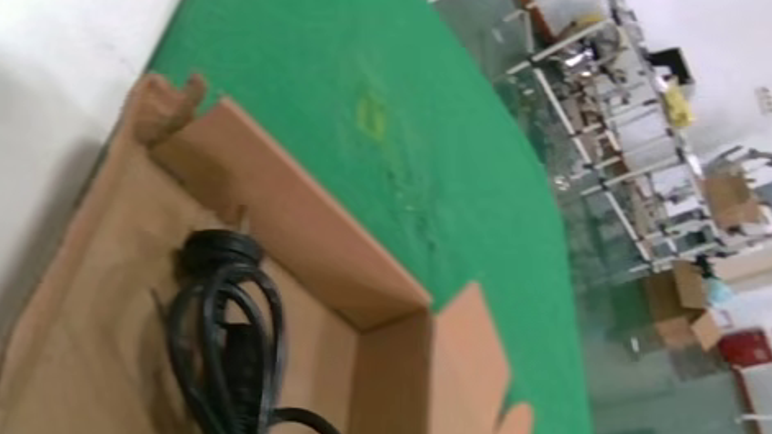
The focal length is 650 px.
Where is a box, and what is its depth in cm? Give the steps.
Position in the image: (682, 315)
Opposite edges: (666, 272), (694, 344)
Size in pixels = sqrt((694 - 666)**2 + (344 - 272)**2) = 77 px
Real size ~ 58.9 cm
Depth = focal length * real size / size in pixels = 650 * 58.9 / 77 = 497.2 cm
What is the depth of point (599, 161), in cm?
459.5
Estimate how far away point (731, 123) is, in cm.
503.0
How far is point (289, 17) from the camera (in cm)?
46.5
